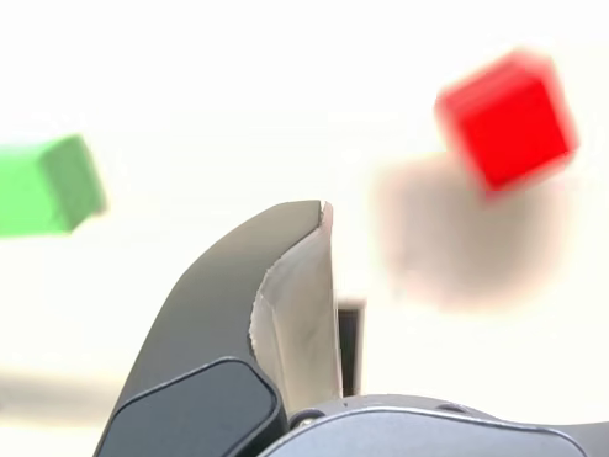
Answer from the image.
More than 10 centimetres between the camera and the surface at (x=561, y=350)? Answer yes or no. yes
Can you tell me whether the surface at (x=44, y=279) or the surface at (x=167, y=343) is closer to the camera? surface at (x=167, y=343)
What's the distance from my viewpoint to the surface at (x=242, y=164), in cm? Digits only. 23.7
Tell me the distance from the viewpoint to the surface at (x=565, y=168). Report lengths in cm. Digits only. 21.7
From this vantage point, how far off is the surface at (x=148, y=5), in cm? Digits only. 20.9
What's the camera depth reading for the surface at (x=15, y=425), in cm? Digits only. 36.4
